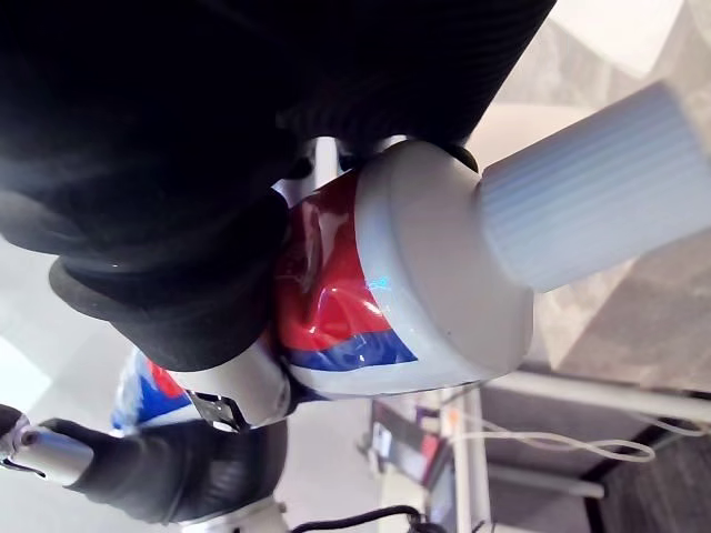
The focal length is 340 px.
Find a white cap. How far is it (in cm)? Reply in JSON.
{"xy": [589, 177], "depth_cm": 6.1}
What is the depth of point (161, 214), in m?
0.049
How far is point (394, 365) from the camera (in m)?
0.067
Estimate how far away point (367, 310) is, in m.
0.066
